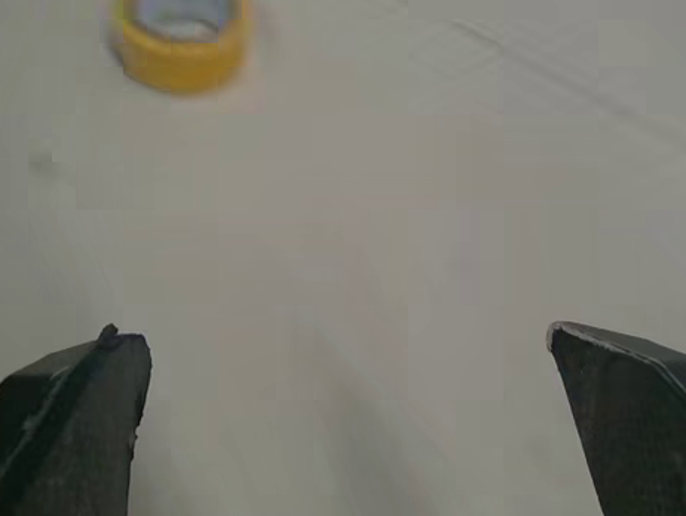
Prompt: From this vantage point, how far off is pixel (661, 127)? [centimeters]
Response: 24.4 cm

Prompt: What's the depth of pixel (395, 26) in this frame? [centimeters]
Response: 24.1 cm

Prompt: What's the distance from my viewpoint to pixel (496, 33)? [centimeters]
Response: 25.1 cm

Prompt: what is distance of pixel (262, 420) to the camera
[centimeters]
Response: 15.3 cm

